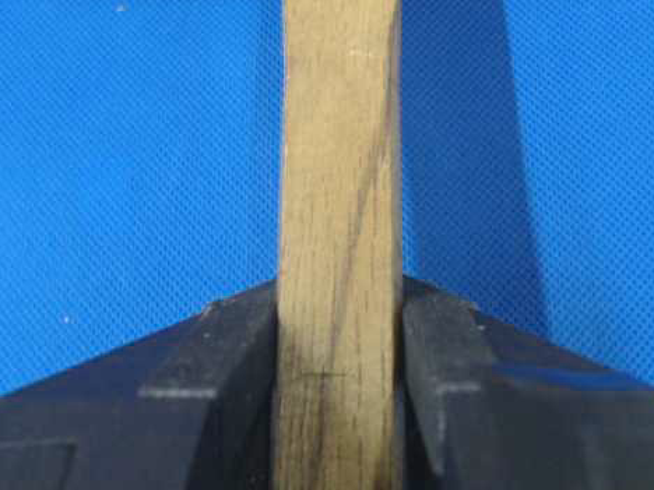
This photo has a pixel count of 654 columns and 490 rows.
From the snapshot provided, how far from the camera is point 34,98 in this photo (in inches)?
7.52

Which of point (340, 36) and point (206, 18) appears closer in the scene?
point (340, 36)

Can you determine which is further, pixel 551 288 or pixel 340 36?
pixel 551 288

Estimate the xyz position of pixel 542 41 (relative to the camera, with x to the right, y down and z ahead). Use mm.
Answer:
(43, -40, 179)

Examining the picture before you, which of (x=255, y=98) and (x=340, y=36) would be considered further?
(x=255, y=98)

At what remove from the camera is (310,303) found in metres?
0.122

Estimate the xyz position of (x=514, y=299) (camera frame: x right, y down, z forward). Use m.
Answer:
(0.034, 0.010, 0.163)

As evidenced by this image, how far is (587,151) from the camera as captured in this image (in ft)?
0.559

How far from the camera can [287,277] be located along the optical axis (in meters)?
0.123

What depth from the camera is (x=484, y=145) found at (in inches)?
6.82

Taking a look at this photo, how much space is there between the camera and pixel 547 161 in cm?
17.1

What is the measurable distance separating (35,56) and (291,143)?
0.301 ft

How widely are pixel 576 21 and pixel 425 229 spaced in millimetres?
53

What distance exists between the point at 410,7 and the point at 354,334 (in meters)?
0.090

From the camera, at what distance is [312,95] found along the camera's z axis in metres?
0.128

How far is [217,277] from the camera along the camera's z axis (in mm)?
173

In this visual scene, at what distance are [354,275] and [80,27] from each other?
105 millimetres

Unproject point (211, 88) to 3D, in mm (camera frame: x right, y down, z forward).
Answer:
(-23, -32, 186)

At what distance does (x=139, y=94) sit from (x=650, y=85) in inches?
4.01

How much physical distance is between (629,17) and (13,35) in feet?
0.421

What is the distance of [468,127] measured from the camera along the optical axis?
6.89 inches
